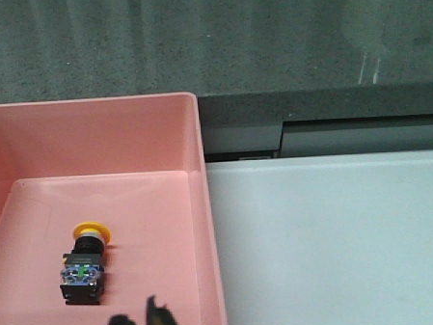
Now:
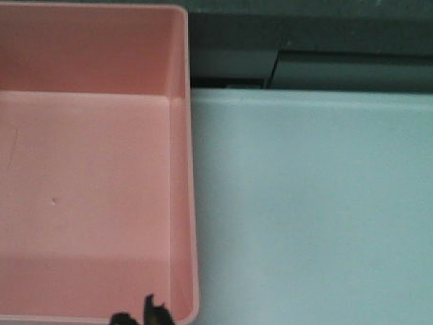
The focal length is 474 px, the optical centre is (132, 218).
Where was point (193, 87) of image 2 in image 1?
[208, 161]
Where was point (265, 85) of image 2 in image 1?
[275, 155]
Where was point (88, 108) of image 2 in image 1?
[115, 186]
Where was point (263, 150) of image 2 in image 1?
[280, 208]
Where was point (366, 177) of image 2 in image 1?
[383, 224]
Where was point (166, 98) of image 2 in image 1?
[184, 172]
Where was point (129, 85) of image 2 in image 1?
[151, 163]
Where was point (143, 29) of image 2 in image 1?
[159, 112]
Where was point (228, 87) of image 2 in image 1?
[240, 160]
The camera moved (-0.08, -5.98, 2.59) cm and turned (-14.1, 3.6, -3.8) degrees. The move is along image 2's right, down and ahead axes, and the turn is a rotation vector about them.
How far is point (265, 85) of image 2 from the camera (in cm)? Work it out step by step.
In image 1: (275, 155)
Lens distortion: small
With the camera's turn undone = (275, 155) rotated by (14.1, -3.6, 3.8) degrees = (259, 41)
Disparity in y = 41 - 85 = -44 px
Pixels from centre = 41 - 218 = -177 px
Depth = (focal length * move down - pixels from centre * move ahead) / disparity = (474 * (-5.98) - (-177) * 2.59) / (-44) = (-2834.52 - (-458.43)) / (-44) = -2376.09 / (-44) = 54.0 cm
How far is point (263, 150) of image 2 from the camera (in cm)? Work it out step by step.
In image 1: (280, 208)
Lens distortion: small
With the camera's turn undone = (280, 208) rotated by (14.1, -3.6, 3.8) degrees = (256, 99)
Disparity in y = 99 - 150 = -51 px
Pixels from centre = 99 - 218 = -119 px
Depth = (focal length * move down - pixels from centre * move ahead) / disparity = (474 * (-5.98) - (-119) * 2.59) / (-51) = (-2834.52 - (-308.21)) / (-51) = -2526.31 / (-51) = 49.5 cm
